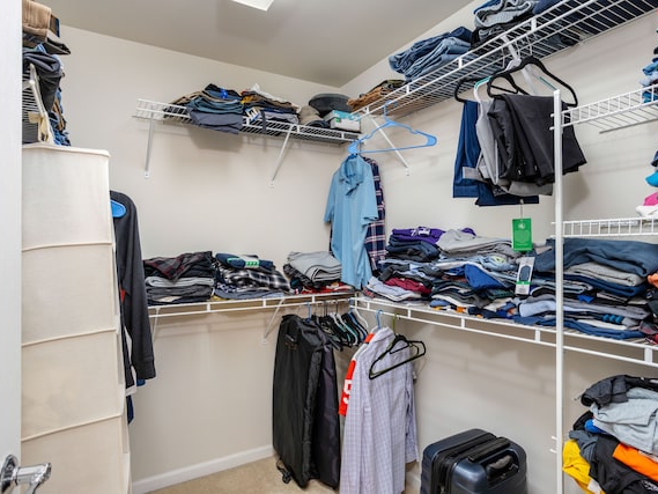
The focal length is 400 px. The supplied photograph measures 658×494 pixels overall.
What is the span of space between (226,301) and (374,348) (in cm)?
86

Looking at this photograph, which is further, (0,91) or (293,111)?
(293,111)

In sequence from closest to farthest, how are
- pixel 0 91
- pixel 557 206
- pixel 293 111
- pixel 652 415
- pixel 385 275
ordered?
pixel 0 91 < pixel 652 415 < pixel 557 206 < pixel 385 275 < pixel 293 111

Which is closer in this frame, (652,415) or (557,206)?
(652,415)

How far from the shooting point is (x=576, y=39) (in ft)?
4.87

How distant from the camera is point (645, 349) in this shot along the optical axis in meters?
1.07

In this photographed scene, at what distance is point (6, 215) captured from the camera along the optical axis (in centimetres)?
70

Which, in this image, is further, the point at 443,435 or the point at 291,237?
the point at 291,237

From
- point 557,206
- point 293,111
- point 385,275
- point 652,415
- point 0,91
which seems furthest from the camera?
point 293,111

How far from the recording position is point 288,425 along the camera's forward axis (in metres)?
2.37

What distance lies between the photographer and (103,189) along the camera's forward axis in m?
1.29

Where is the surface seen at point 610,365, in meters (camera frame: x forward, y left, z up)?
(1.39, -0.99, -0.42)

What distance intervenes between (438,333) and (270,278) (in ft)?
3.35

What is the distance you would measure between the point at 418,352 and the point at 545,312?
962 mm

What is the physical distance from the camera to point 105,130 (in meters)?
2.25

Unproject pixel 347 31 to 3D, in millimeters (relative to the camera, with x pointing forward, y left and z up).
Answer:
(2209, -103, 1187)

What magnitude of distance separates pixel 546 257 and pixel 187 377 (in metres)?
2.04

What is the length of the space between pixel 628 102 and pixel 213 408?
2557 mm

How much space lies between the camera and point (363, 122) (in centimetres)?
274

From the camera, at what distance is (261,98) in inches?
91.8

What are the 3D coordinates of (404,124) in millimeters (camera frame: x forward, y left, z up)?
(2388, -451, 734)

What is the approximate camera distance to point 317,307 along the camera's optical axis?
2782 mm

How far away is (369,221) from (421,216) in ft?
1.04
